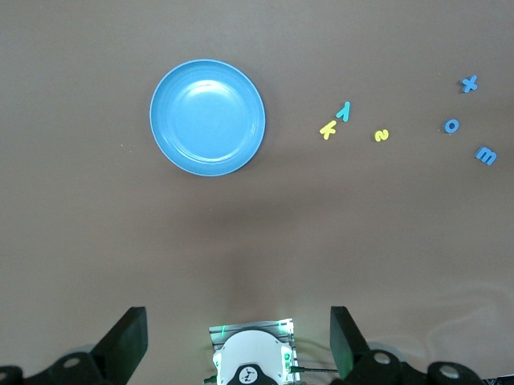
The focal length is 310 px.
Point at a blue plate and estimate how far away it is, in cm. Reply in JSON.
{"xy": [207, 118], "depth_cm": 55.1}
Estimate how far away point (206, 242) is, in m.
0.64
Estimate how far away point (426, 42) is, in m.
0.52
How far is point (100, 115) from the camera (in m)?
0.55
